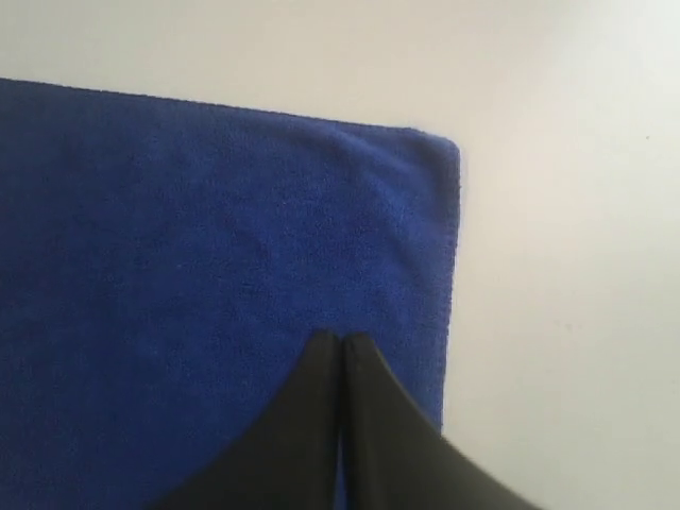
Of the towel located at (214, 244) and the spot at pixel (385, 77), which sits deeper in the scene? the spot at pixel (385, 77)
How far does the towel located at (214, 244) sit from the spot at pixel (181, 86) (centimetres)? 9.4 cm
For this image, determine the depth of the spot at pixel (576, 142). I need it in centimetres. 28.9 cm
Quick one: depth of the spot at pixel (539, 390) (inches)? 9.4 in
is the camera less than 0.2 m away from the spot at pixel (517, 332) no
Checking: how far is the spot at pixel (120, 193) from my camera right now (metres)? 0.261 m
